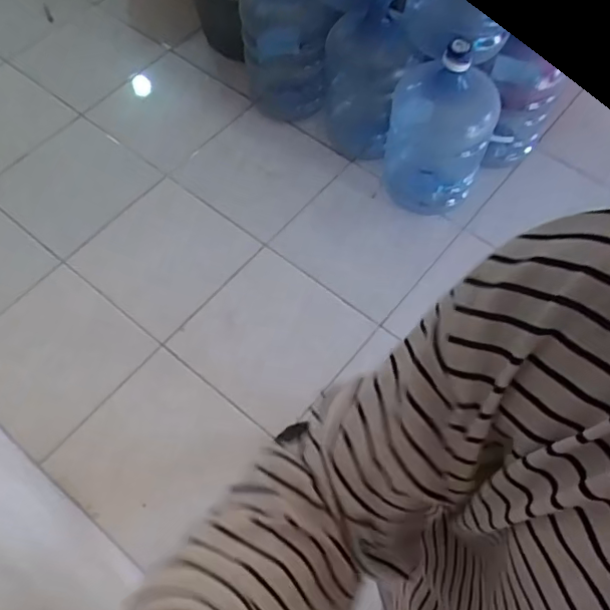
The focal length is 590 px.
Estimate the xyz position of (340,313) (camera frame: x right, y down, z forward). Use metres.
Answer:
(0.097, 0.023, 1.611)

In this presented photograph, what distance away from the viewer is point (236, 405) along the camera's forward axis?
1512 millimetres

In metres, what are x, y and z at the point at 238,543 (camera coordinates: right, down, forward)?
(-0.036, 0.130, 0.323)

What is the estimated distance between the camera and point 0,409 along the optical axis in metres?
1.433

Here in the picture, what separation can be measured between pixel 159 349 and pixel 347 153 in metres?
0.847

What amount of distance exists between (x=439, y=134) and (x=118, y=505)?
1.140 m

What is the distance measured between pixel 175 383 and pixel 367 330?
52.9cm

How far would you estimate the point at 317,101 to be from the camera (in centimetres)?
188.8

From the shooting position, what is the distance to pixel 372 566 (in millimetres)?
359

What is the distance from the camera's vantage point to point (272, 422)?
4.809ft

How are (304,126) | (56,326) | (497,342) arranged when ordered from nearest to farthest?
(497,342) → (56,326) → (304,126)

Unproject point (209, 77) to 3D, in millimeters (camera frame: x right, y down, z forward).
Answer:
(-346, -821, 2140)

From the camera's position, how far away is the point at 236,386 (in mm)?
1529

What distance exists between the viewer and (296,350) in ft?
5.185

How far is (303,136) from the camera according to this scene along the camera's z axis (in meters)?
1.966

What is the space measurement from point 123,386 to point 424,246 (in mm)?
914

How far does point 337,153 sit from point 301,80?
249mm

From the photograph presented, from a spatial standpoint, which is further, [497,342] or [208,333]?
[208,333]

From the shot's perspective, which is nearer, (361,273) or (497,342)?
(497,342)

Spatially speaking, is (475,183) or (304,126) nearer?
(475,183)

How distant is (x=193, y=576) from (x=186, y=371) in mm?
1277

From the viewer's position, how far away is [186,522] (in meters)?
1.347

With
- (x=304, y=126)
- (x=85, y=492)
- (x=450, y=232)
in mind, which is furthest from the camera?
(x=304, y=126)
